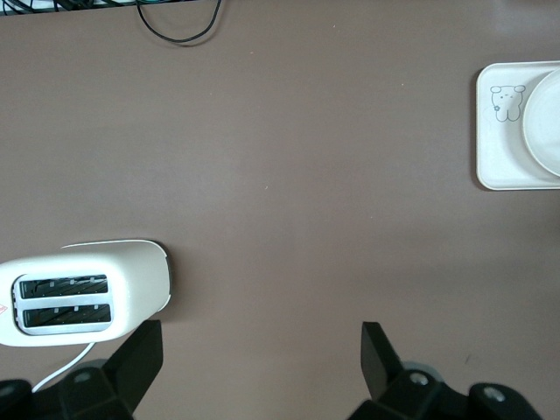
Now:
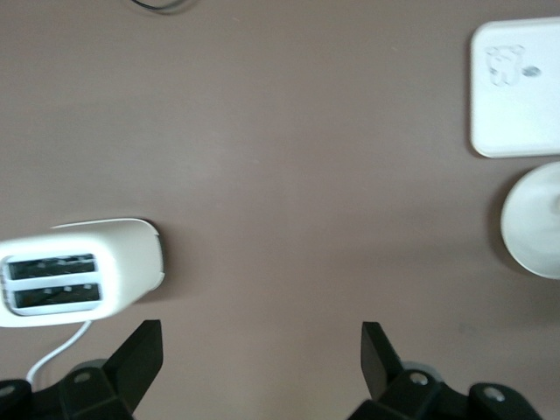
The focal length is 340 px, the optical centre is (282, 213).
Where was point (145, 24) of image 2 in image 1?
[165, 53]
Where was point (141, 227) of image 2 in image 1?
[151, 249]
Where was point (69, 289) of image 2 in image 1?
[78, 309]
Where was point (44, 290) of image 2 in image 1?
[53, 309]
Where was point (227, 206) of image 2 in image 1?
[236, 230]
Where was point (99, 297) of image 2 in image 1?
[107, 319]
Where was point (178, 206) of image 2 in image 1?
[189, 229]
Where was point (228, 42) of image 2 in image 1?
[243, 73]
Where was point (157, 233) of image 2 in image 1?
[166, 255]
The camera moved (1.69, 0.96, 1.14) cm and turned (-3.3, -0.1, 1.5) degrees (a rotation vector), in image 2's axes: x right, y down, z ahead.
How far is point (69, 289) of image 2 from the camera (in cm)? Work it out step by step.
In image 1: (78, 309)
Lens distortion: small
Without the rotation = (78, 309) rotated by (3.3, 0.1, -1.5) degrees = (84, 293)
Parallax in x = 84 - 69 = 15 px
Pixels from centre = 84 - 282 = -198 px
Depth = (focal length · move right - pixels from centre · move ahead) / parallax = (340 · 1.69 - (-198) · 1.14) / 15 = (574.6 - (-225.72)) / 15 = 800.32 / 15 = 53.4 cm
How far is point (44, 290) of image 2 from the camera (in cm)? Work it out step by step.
In image 1: (53, 309)
Lens distortion: small
Without the rotation = (53, 309) rotated by (3.3, 0.1, -1.5) degrees = (60, 294)
Parallax in x = 60 - 44 = 16 px
Pixels from centre = 60 - 282 = -222 px
Depth = (focal length · move right - pixels from centre · move ahead) / parallax = (340 · 1.69 - (-222) · 1.14) / 16 = (574.6 - (-253.08)) / 16 = 827.68 / 16 = 51.7 cm
